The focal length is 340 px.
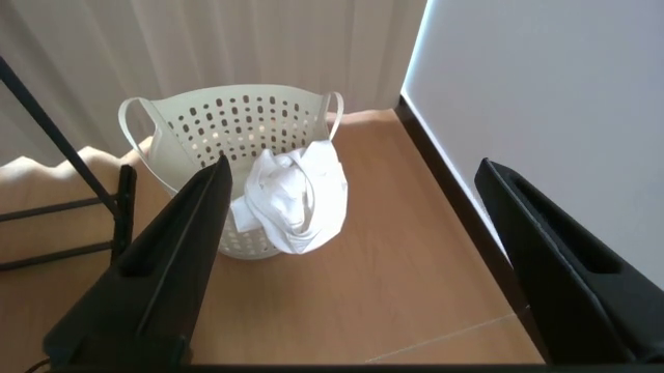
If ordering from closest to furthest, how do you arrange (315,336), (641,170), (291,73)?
(641,170) < (315,336) < (291,73)

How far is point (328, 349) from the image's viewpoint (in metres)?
0.81

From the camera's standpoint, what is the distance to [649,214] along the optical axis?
1.788 feet

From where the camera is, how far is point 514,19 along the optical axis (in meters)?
0.74

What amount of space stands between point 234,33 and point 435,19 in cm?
60.2

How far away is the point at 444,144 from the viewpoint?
109.5 cm

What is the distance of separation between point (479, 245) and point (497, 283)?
0.381 ft

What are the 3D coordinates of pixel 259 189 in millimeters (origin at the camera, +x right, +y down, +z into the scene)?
(-131, 1, 634)

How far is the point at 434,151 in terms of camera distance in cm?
115.5

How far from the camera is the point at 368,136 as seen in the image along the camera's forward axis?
1.29 meters

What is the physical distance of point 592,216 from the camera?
25.29 inches

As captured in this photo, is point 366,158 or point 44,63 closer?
point 44,63

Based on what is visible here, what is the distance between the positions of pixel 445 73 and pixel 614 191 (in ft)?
1.91

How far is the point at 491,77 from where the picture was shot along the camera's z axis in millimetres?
839

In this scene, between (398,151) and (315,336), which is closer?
(315,336)

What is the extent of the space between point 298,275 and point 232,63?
0.65 m

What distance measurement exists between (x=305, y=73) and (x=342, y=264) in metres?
0.63

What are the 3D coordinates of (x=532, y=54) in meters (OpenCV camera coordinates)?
(0.437, -0.289, 0.711)

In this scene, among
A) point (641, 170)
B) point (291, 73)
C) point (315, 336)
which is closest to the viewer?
point (641, 170)

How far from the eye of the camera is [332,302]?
0.88 m

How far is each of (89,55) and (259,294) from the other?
0.79 metres

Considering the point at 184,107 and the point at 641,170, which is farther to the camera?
the point at 184,107

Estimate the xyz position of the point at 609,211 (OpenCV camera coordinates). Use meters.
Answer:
(0.516, 0.043, 0.608)
